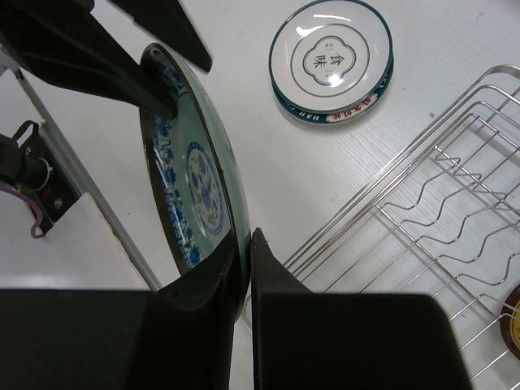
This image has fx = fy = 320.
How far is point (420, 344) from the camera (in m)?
0.03
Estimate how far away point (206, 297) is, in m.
0.07
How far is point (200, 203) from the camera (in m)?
0.20
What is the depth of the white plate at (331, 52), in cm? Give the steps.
Physical span ≈ 17.8 cm
Opposite edges: (270, 56), (391, 56)
Span in pixels = 391 - 270 = 121 px
Distance from the camera = focal length · physical span / span in pixels = 320 · 17.8 / 121 = 47.1 cm
